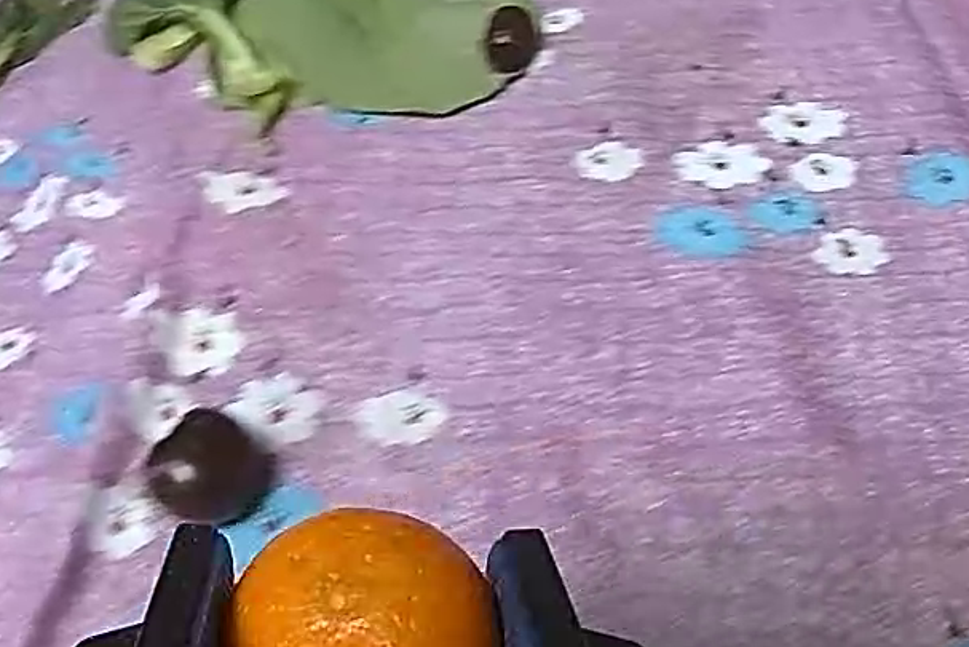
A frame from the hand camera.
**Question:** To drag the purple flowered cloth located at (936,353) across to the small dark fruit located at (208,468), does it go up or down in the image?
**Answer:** Down

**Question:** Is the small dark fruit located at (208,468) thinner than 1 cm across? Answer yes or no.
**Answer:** No

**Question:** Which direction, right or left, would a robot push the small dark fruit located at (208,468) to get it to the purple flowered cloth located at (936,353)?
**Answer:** Right

